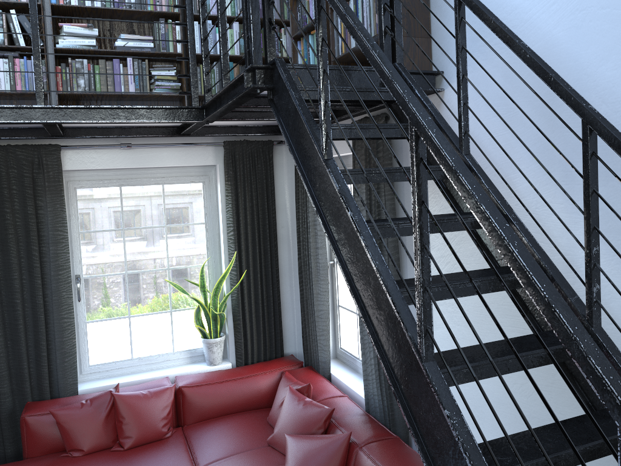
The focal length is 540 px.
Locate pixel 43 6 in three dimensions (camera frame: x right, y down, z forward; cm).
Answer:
(-179, -137, 360)

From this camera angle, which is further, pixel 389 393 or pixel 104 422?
pixel 104 422

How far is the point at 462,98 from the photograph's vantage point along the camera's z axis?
6.51 feet

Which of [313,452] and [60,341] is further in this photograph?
[60,341]

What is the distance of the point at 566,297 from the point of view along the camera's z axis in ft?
5.21

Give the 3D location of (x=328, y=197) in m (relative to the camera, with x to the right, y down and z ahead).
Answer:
(0.06, -0.05, 1.81)

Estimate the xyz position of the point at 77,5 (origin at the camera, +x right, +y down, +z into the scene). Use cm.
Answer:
(-157, -139, 362)

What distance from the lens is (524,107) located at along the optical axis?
2.10 meters

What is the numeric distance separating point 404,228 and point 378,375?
1.72 meters

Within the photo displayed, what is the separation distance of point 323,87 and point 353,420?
2.17 m

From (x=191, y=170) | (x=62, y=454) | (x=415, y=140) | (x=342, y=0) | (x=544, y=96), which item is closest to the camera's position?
(x=415, y=140)

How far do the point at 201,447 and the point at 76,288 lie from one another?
1.49 metres

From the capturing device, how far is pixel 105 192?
4.11 m

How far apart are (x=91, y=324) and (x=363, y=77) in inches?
116

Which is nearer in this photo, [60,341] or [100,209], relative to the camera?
[60,341]

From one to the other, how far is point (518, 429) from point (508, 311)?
50 centimetres

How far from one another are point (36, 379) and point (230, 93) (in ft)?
8.40

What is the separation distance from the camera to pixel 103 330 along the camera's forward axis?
4136mm

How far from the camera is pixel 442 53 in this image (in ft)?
8.40

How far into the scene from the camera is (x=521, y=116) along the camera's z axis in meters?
2.12

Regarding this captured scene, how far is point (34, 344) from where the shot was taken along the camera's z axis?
3.73m

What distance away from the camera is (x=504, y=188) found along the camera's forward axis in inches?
87.9

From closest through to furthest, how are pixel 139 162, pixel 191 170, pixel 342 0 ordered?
pixel 342 0 < pixel 139 162 < pixel 191 170
